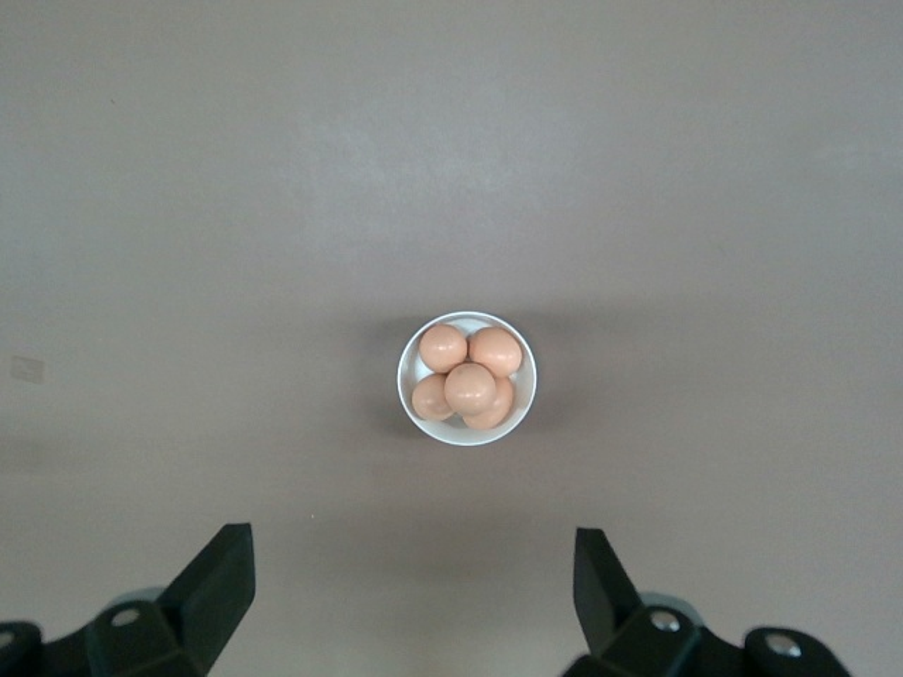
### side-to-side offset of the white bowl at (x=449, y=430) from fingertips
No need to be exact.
right 1 cm

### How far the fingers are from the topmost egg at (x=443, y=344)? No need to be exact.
30 cm

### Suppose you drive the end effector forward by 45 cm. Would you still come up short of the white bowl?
no

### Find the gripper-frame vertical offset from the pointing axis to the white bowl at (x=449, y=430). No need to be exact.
down 6 cm

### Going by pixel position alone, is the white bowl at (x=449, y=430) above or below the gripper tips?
above

